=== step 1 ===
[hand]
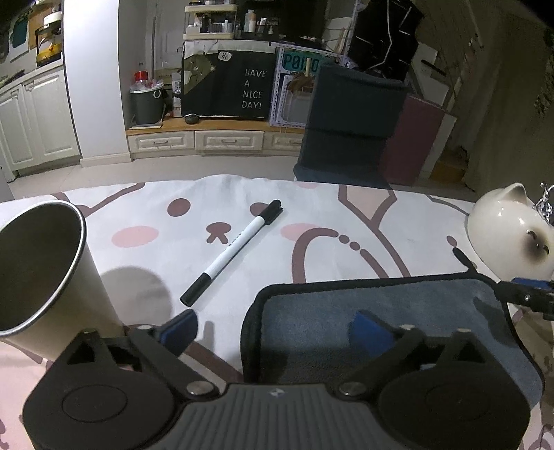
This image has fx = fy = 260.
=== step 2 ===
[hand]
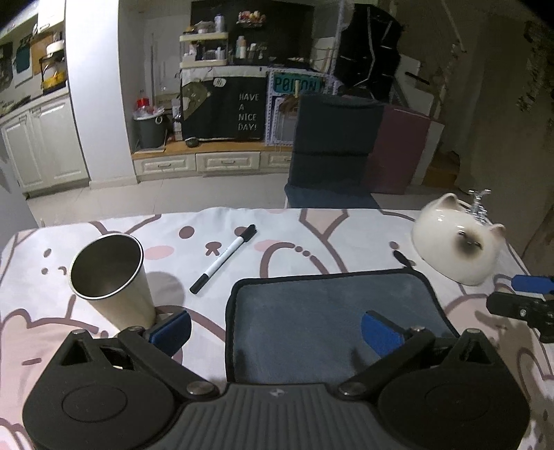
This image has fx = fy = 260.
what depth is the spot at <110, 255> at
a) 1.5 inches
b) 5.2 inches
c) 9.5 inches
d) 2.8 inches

c

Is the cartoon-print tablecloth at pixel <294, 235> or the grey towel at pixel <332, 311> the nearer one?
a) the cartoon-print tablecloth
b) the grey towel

b

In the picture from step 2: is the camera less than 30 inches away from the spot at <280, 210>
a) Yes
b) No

a

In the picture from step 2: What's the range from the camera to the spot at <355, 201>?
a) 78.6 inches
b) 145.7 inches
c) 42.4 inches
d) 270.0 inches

c

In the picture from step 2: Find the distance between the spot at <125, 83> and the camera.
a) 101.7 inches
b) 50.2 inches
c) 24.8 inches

b

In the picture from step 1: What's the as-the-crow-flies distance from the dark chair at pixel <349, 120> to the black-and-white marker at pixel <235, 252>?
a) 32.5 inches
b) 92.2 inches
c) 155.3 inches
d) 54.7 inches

a

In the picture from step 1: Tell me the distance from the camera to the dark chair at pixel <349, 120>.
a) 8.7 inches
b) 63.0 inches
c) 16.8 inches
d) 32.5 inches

d

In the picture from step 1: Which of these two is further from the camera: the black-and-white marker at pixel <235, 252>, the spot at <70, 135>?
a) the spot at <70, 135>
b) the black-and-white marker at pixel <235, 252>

a

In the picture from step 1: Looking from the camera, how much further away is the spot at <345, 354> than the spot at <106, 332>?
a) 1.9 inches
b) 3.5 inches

a

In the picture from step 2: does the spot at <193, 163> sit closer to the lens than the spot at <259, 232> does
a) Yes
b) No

b

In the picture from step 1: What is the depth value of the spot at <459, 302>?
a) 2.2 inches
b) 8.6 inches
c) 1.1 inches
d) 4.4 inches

b

